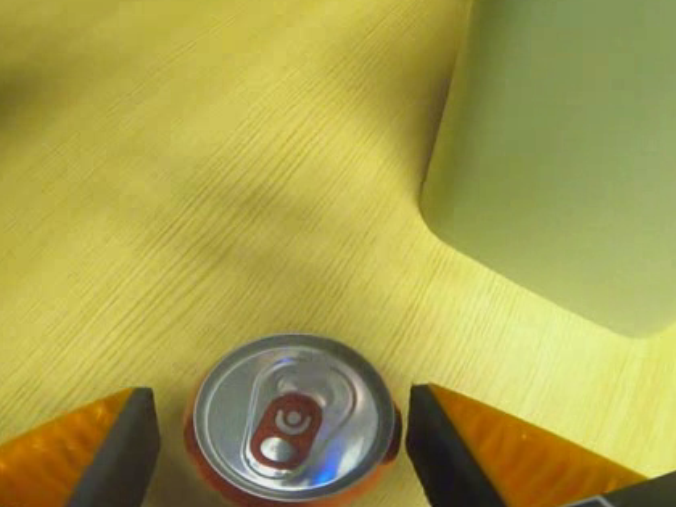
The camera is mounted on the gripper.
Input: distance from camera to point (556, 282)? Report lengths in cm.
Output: Around 24.6cm
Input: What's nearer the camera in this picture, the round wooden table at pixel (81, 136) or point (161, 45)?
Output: The round wooden table at pixel (81, 136)
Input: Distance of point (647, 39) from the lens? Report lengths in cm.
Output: Around 12.9cm
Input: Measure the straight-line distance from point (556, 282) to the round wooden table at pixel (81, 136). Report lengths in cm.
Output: Around 30.9cm
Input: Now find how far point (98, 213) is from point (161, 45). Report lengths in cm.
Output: Around 19.6cm
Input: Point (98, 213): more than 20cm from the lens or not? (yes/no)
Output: Yes
